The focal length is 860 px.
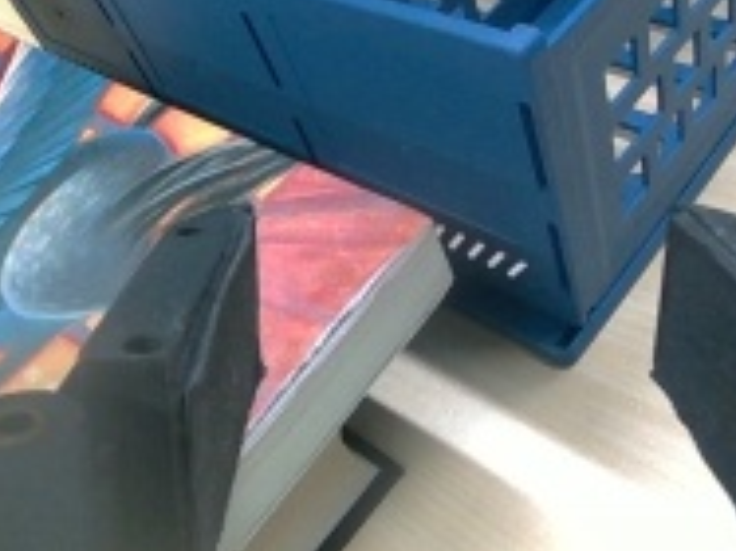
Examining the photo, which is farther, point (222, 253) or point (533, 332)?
point (533, 332)

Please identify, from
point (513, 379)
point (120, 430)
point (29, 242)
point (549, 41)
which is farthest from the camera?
point (513, 379)

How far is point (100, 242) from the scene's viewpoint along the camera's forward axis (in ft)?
0.601

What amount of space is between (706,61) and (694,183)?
36 mm

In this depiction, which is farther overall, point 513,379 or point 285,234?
point 513,379

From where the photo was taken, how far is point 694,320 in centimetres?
9.0

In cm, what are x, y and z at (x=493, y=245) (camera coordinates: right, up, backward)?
(3.0, 0.7, -20.4)

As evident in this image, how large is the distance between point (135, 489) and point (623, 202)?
0.553ft

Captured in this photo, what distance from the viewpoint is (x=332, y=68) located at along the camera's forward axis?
7.48 inches

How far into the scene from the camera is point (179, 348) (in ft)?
0.230

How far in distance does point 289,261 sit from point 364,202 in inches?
0.72

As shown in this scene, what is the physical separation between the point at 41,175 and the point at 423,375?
0.107m

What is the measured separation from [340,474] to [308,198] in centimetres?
7.1

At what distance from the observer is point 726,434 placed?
86 mm

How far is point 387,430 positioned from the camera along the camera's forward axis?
0.714 ft

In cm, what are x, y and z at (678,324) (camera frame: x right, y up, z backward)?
(3.4, -0.5, -9.4)

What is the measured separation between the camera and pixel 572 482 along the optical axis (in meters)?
0.196

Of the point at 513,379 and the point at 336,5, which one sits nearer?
the point at 336,5

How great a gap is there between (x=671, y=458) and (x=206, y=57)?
15.5 centimetres

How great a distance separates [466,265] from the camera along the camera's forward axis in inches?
8.57

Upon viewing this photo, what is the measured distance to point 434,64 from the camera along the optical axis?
16.4 cm

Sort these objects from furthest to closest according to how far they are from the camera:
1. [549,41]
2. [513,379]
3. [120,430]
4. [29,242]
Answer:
[513,379] → [29,242] → [549,41] → [120,430]

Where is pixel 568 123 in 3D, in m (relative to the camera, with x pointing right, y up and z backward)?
(0.040, 0.030, -0.167)
